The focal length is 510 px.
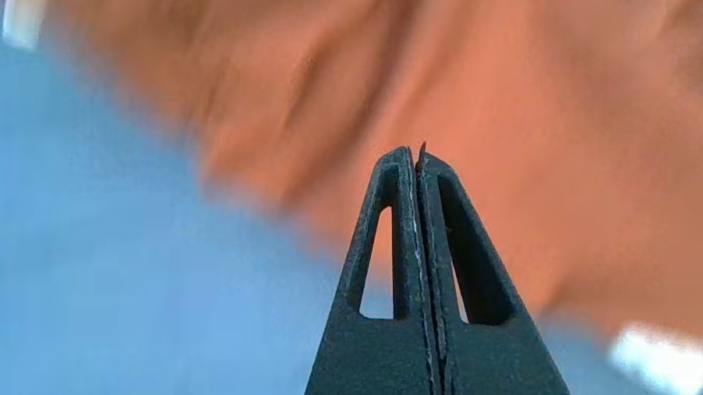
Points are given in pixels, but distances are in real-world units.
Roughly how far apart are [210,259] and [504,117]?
0.169m

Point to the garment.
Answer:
[492, 52]

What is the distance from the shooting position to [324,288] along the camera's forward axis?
0.265m

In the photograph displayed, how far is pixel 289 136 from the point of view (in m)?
0.256

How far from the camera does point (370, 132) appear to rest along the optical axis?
253mm

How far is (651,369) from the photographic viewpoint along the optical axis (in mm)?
301

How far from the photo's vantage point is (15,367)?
0.780 ft

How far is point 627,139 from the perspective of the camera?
0.275 m

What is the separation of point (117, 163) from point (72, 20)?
6.7 cm

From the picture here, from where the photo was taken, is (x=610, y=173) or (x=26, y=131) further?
(x=610, y=173)

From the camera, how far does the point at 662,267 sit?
0.289 metres

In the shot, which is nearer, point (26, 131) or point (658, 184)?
point (26, 131)

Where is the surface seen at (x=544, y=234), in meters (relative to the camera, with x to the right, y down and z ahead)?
(0.108, 0.021, 0.280)

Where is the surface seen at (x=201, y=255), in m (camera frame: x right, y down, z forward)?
(-0.073, 0.028, 0.251)

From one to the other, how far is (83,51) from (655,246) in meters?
0.318

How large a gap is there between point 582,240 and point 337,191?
14.4cm

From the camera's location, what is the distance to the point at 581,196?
11.08 inches
